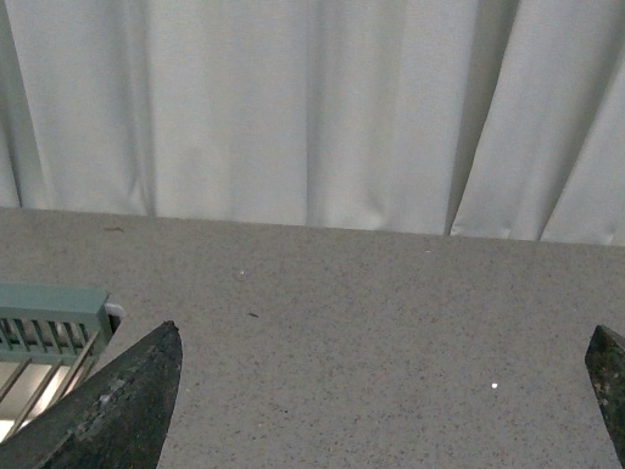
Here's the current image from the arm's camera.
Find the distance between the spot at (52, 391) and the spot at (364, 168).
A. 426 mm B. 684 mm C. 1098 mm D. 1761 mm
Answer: A.
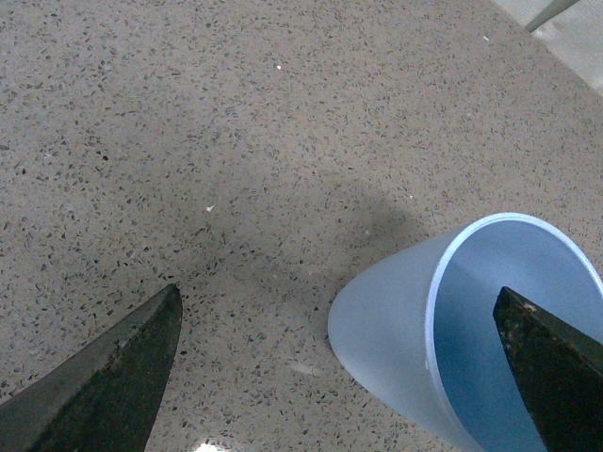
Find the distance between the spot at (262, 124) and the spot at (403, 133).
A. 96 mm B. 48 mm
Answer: A.
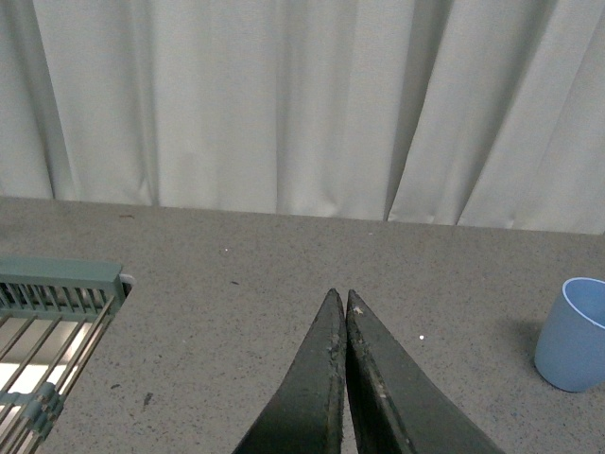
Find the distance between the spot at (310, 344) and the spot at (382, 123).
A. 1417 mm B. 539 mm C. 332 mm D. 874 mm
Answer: B.
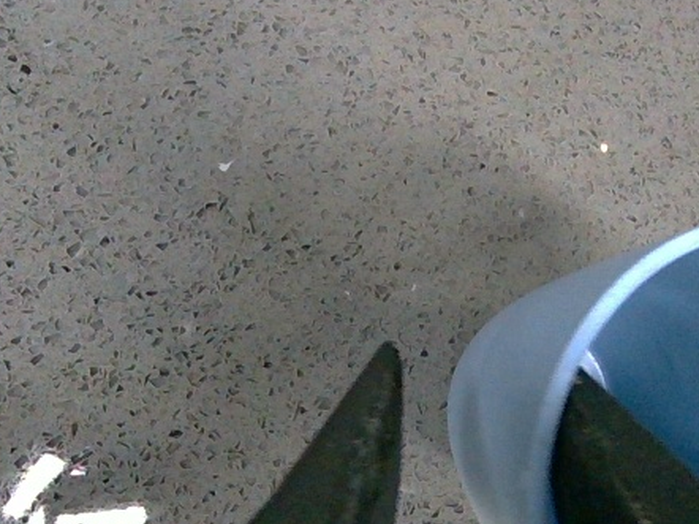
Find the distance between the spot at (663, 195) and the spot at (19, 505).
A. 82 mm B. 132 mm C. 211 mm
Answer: C.
